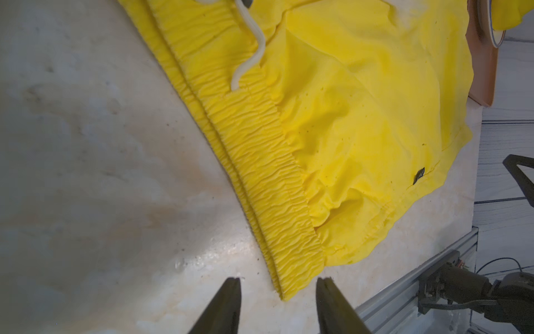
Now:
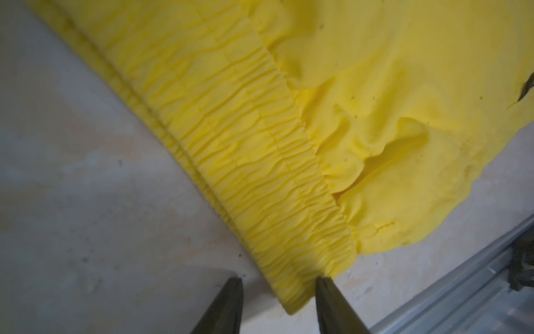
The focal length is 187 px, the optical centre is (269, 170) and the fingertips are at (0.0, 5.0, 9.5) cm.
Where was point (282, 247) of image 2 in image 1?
[288, 254]
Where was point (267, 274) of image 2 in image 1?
[278, 269]
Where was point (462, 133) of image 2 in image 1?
[382, 200]
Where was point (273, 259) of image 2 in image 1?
[283, 260]
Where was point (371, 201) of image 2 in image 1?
[333, 233]
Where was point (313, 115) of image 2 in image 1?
[308, 185]
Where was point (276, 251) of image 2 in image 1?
[285, 256]
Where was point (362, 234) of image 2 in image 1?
[328, 252]
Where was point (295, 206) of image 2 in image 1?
[295, 231]
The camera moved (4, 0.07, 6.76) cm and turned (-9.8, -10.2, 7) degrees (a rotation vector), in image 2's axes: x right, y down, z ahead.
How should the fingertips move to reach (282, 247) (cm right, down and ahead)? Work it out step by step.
Match in image 1: (288, 254)
Lens distortion: small
With the camera's turn undone = (288, 254) rotated by (9.8, 10.2, -7) degrees = (329, 216)
Shift in x = 329 - 282 = 47 px
Pixels from centre = 329 - 269 = 60 px
Depth = (focal length · move right - pixels from centre · move ahead) / shift = (187 · 4 - 60 · 6.76) / 47 = (748 - 405.6) / 47 = 342.4 / 47 = 7.3 cm
Right of the camera ≈ 0.5 cm
Down from the camera ≈ 2.8 cm
From the fingertips = (right, down, depth) - fingertips = (0.5, 2.8, 7.3) - (0.0, 5.0, 9.5) = (0.5, -2.2, -2.2) cm
Is that point where the fingertips would close? no
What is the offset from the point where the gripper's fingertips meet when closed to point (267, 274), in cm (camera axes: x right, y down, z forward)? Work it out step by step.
Match in image 1: (278, 269)
Lens distortion: small
With the camera's turn undone = (278, 269) rotated by (9.8, 10.2, -7) degrees = (320, 230)
Shift in x = 320 - 267 = 53 px
Pixels from centre = 320 - 269 = 51 px
Depth = (focal length · move right - pixels from centre · move ahead) / shift = (187 · 4 - 51 · 6.76) / 53 = (748 - 344.76) / 53 = 403.24 / 53 = 7.6 cm
Right of the camera ≈ -0.1 cm
Down from the camera ≈ 3.9 cm
From the fingertips = (right, down, depth) - fingertips = (-0.1, 3.9, 7.6) - (0.0, 5.0, 9.5) = (-0.1, -1.1, -1.9) cm
Is that point where the fingertips would close? no
